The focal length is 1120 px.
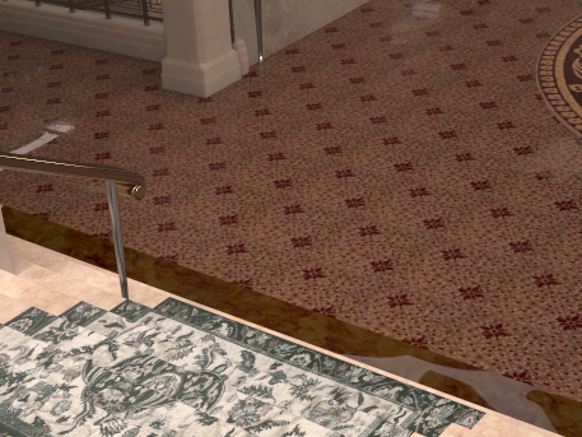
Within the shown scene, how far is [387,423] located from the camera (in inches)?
172

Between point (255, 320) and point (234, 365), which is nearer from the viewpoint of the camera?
point (234, 365)

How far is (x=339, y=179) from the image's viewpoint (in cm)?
731

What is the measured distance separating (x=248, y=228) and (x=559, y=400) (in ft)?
7.50

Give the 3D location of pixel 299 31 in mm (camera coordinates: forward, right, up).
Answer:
(13844, 85, 2232)

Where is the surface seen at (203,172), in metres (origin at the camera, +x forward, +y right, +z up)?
(7.50, -0.59, 0.30)

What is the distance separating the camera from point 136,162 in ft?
25.3

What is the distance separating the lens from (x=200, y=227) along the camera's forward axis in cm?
683

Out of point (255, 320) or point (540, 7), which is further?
point (540, 7)

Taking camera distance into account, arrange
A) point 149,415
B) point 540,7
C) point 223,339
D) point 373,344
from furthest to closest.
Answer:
point 540,7, point 373,344, point 223,339, point 149,415

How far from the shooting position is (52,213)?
7093 mm

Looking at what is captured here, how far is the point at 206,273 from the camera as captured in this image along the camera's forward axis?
6.34 m

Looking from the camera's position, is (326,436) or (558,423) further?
(558,423)

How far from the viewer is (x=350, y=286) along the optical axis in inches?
242

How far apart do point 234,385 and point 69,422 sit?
0.96 metres

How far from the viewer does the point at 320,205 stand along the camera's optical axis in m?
6.99

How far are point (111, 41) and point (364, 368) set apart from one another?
5.31m

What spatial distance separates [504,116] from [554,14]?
214cm

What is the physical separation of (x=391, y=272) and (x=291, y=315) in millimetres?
678

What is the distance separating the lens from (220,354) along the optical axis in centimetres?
509

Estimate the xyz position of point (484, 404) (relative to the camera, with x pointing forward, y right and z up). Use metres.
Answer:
(5.19, 0.87, -0.85)

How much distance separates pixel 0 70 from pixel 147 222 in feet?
10.8

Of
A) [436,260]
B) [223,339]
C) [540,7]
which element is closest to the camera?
[223,339]
